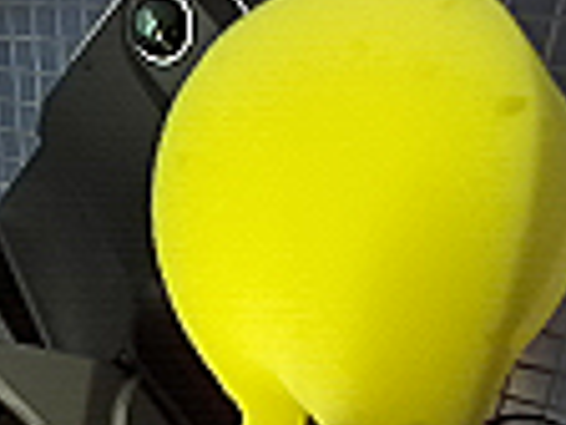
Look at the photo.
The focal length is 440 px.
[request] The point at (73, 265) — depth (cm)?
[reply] 44 centimeters.
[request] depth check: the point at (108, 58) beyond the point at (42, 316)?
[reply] No.
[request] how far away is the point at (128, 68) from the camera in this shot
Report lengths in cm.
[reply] 34 centimeters.
